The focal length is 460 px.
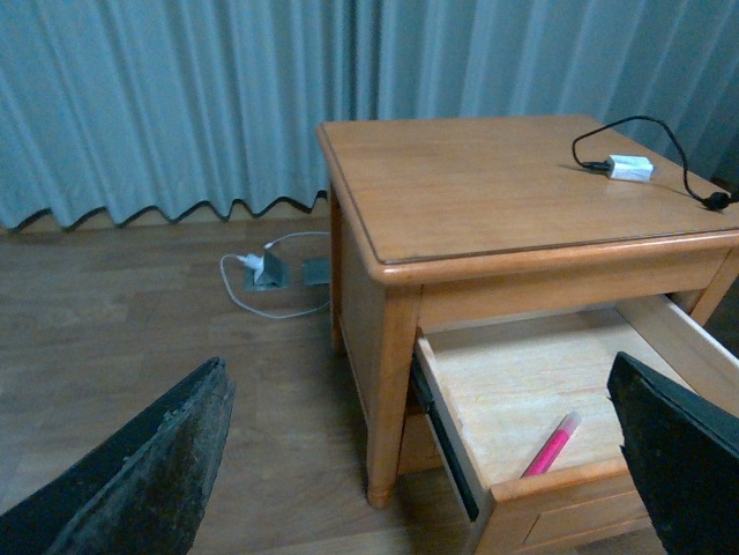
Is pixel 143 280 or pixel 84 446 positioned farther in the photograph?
pixel 143 280

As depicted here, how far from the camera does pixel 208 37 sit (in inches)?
47.31

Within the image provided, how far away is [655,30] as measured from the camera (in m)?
1.32

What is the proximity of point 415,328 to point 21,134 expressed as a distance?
1.28 meters

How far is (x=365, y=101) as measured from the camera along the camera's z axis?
1376mm

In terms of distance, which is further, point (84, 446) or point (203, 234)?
point (203, 234)

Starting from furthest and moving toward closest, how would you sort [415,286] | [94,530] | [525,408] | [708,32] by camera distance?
[708,32]
[525,408]
[415,286]
[94,530]

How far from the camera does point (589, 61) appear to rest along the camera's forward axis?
1364 millimetres

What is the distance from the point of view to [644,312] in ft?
2.14

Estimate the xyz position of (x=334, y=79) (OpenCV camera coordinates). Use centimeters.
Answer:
(-10.2, -59.8, 134.0)

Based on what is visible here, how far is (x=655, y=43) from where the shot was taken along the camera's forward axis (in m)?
1.34

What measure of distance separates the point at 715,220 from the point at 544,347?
0.25 m

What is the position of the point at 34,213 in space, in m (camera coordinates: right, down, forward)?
(-1.018, -0.215, 1.385)

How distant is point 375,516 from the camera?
0.76 m

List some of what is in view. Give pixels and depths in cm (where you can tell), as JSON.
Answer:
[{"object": "pink marker", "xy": [551, 444], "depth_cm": 49.5}, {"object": "white adapter", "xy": [632, 168], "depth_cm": 60.5}, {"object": "white cord", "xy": [249, 261]}, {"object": "drawer", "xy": [508, 383], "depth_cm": 58.4}]

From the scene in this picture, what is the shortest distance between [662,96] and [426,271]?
145.5 centimetres

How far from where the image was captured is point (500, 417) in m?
0.54

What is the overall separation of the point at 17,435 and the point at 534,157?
3.374ft
